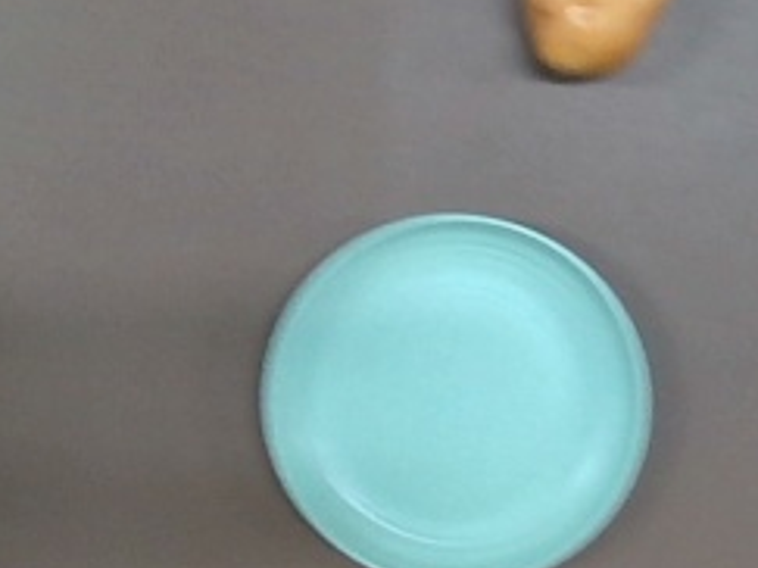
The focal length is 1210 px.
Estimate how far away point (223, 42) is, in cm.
61.3
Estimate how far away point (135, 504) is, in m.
0.66
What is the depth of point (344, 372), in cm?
63.4
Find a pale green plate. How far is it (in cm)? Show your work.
Pixel: (456, 401)
Edges: (263, 402), (650, 402)
Span in the image = 650 - 263 = 387 px
Real span ~ 20.1 cm
Distance = focal length * real span / span in the image = 1210 * 20.1 / 387 = 62.8 cm
